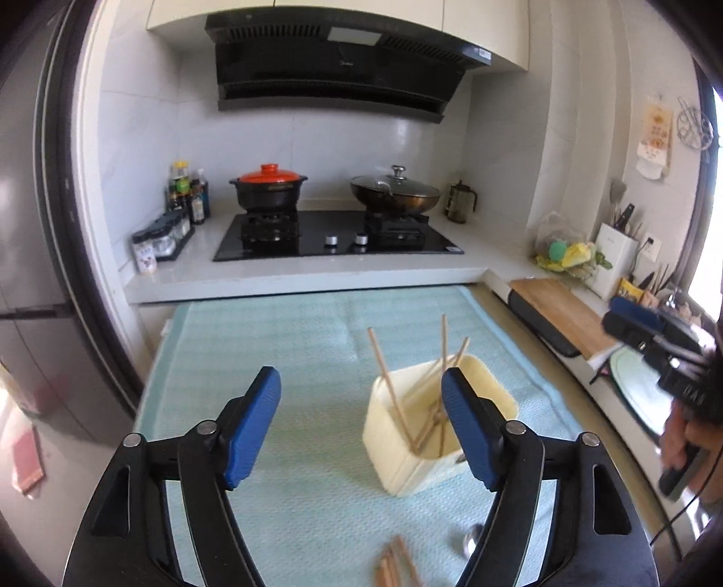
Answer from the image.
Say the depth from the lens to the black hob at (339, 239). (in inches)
Roughly 32.8 inches from the viewpoint.
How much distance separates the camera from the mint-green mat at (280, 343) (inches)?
I'd say 20.8 inches.
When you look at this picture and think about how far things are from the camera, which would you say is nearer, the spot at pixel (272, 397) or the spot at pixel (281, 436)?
The spot at pixel (272, 397) is nearer the lens.
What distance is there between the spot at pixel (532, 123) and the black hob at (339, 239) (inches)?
Around 32.2 inches.
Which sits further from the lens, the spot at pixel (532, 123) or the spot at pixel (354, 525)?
The spot at pixel (532, 123) is the farther one.
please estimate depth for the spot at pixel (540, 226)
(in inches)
The camera is 32.7 inches from the spot at pixel (540, 226).
